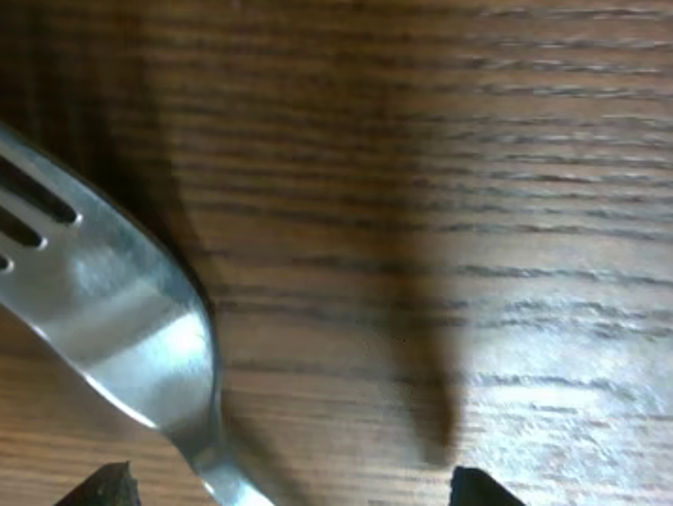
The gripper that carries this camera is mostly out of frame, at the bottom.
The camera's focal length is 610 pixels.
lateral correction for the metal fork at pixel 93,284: left
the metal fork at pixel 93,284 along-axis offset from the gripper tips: 8 mm
